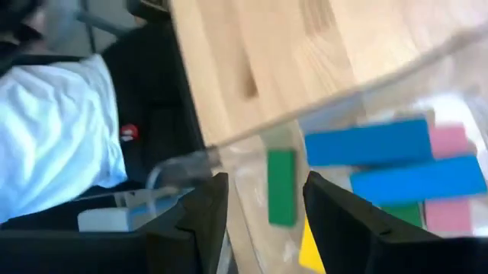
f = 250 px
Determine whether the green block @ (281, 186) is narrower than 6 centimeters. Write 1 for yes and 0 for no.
1
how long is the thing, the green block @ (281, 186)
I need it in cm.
Approx. 7.6 centimeters
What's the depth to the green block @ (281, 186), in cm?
Approx. 24.1 centimeters
